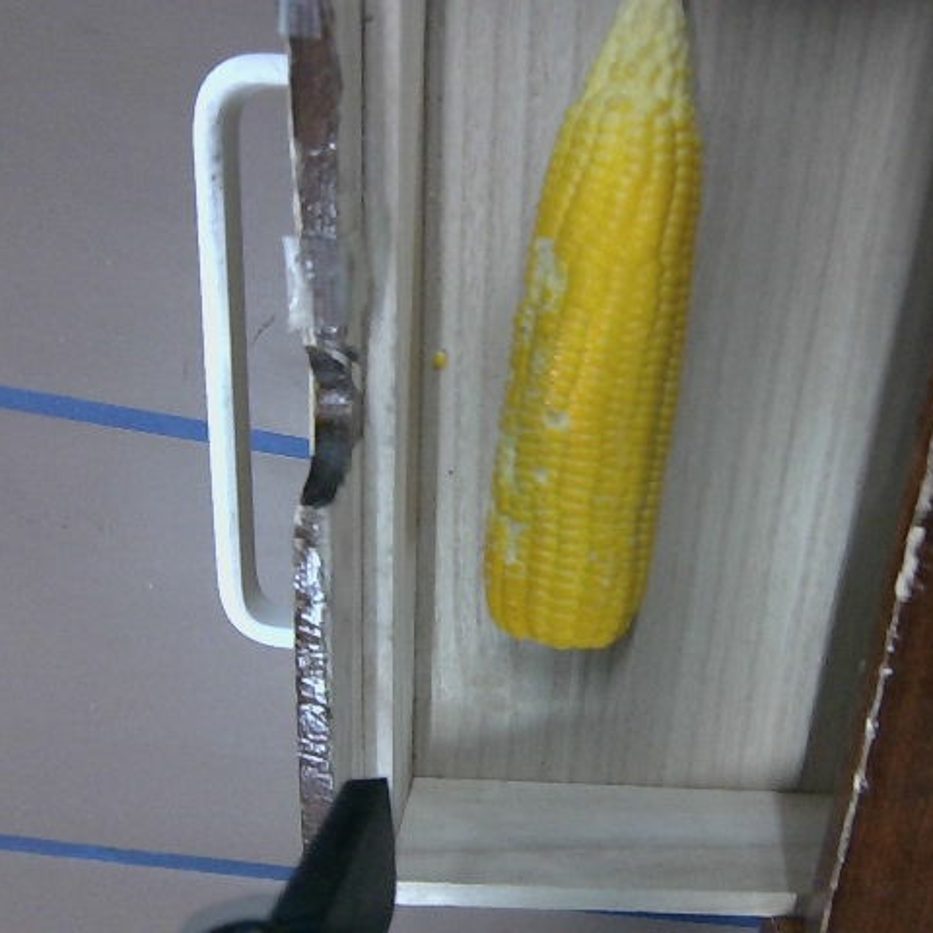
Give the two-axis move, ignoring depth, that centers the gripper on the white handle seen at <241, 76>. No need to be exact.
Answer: Left by 100 mm and up by 147 mm
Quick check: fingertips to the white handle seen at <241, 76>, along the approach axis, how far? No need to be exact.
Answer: 80 mm
